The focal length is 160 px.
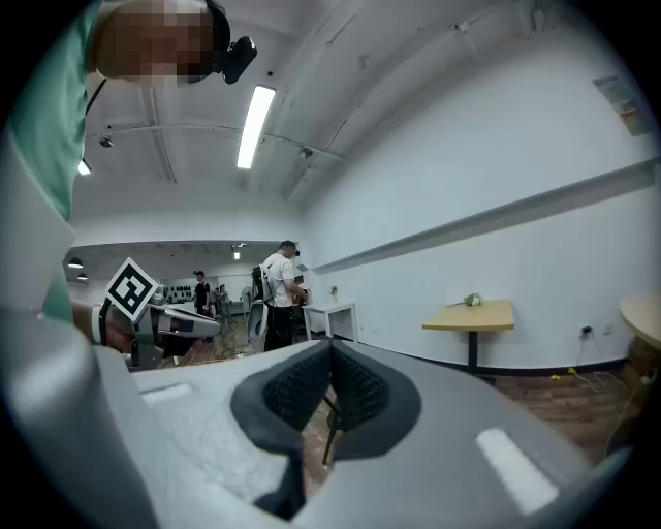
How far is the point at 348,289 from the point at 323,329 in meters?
1.358

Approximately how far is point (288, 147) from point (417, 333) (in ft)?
10.999

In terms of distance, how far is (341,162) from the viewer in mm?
2487

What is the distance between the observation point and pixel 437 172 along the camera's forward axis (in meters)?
1.263

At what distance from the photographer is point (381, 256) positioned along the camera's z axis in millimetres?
2085

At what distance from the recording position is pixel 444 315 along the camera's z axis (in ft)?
3.515

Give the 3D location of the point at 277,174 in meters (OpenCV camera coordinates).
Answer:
(-1.131, -1.873, 2.891)

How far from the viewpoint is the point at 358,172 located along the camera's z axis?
2.158m

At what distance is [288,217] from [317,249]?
1136mm

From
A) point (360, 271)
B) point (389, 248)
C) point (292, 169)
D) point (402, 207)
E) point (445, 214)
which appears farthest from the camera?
point (292, 169)

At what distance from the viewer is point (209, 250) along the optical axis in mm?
4779

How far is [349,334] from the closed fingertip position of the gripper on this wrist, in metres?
2.852

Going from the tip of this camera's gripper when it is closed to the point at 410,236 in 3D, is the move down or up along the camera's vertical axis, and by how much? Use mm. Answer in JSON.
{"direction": "up", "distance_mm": 356}

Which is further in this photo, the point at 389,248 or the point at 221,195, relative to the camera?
the point at 221,195

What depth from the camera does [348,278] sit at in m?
2.677

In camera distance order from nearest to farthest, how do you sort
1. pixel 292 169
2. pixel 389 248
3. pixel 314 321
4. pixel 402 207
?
pixel 402 207
pixel 389 248
pixel 292 169
pixel 314 321

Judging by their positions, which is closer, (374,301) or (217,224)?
(374,301)

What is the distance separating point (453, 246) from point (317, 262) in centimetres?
248.3

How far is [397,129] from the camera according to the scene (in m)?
1.538

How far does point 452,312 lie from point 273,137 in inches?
113.99

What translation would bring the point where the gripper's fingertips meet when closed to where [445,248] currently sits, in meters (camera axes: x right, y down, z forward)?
(1.168, -0.207, 1.265)

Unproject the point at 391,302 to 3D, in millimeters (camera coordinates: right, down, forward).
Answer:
(799, 510, 1946)

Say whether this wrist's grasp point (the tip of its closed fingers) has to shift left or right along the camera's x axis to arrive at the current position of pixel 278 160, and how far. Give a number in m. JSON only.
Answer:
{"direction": "left", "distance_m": 0.982}

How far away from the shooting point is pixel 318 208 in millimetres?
3165

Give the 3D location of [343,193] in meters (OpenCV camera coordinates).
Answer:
(0.200, -1.176, 2.476)

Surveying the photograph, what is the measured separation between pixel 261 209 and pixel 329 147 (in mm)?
1978

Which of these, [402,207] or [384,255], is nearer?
[402,207]
